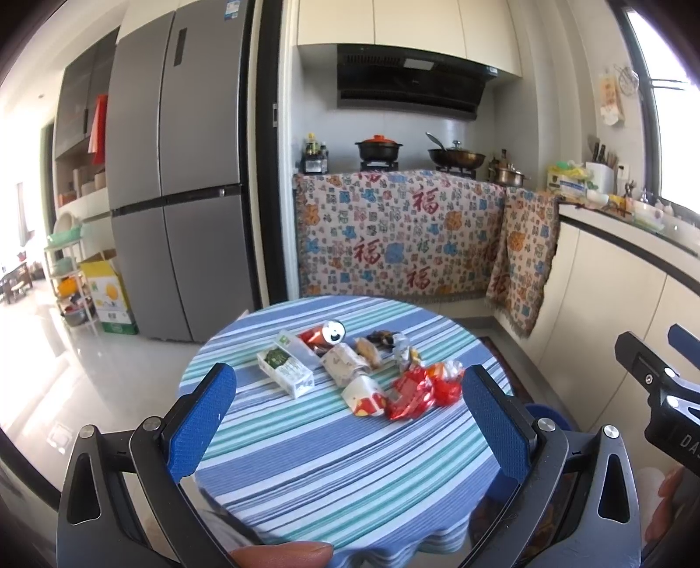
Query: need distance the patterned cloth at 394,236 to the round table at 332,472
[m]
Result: 0.959 metres
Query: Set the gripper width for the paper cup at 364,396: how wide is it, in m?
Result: 0.063 metres
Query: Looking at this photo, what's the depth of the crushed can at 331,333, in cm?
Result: 51.9 centimetres
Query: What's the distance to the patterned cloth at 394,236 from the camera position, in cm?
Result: 111.6 centimetres
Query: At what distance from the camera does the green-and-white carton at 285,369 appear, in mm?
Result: 451 millimetres
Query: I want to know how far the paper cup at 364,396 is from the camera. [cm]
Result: 41.9 centimetres
